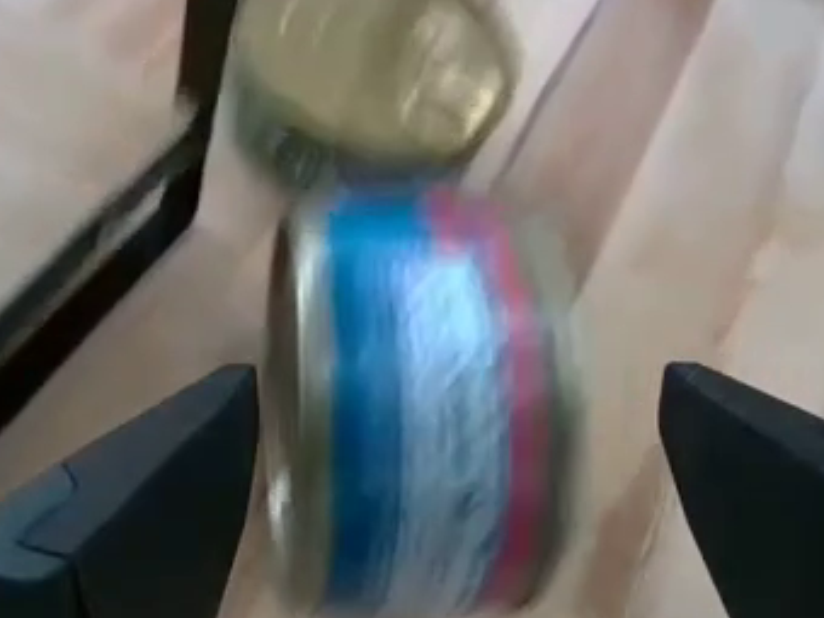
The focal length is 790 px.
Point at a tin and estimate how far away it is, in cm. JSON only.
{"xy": [422, 388], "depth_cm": 12.5}
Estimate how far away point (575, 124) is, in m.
0.281
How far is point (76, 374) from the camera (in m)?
0.186
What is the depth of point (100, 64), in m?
0.177
